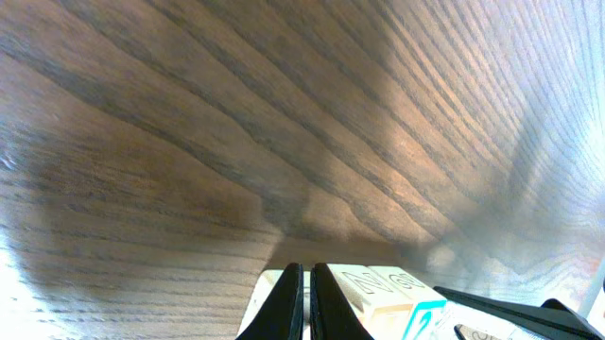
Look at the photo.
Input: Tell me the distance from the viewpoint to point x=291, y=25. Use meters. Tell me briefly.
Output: Depth: 0.093 m.
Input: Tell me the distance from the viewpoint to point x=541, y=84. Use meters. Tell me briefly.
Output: Depth: 0.212 m.
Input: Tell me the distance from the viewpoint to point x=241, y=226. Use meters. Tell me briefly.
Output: Depth: 0.104 m.
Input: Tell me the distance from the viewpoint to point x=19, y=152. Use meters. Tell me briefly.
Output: Depth: 0.066 m.
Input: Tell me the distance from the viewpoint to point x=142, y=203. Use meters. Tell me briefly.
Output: Depth: 0.084 m.
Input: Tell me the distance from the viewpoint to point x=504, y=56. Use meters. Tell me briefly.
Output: Depth: 0.172 m.
